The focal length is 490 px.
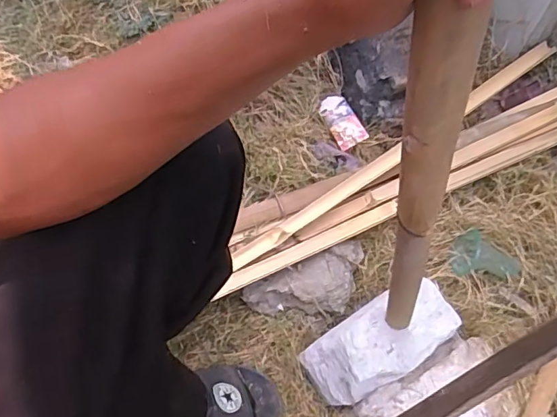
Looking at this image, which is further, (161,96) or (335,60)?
(335,60)

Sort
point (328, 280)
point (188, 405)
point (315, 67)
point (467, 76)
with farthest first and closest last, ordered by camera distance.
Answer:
point (315, 67)
point (328, 280)
point (188, 405)
point (467, 76)

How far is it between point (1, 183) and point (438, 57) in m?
0.23

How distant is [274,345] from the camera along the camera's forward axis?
74.0 centimetres

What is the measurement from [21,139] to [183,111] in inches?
3.66

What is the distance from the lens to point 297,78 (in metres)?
0.91

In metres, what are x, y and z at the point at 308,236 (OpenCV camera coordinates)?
(0.047, 0.044, 0.770)

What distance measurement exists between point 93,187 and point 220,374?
0.51 m

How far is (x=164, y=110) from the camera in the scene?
0.23 meters

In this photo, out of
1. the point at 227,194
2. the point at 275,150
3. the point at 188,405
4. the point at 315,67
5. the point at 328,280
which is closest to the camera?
the point at 227,194

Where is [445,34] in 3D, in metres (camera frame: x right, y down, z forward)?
(0.066, -0.069, 0.194)

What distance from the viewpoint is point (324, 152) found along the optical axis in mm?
843

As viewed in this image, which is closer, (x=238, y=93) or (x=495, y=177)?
(x=238, y=93)

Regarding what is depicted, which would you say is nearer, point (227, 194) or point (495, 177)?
point (227, 194)

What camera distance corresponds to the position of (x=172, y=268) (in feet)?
1.17

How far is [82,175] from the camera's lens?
251 mm

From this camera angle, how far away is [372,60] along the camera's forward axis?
824mm

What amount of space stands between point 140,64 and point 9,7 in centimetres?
104.9

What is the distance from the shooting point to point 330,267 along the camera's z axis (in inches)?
28.94

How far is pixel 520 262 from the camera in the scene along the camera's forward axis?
0.77 meters

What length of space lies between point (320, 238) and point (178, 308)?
35.6 centimetres

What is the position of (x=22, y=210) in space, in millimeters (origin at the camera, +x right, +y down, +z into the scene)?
(-140, 1, 266)

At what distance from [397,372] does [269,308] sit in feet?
0.73
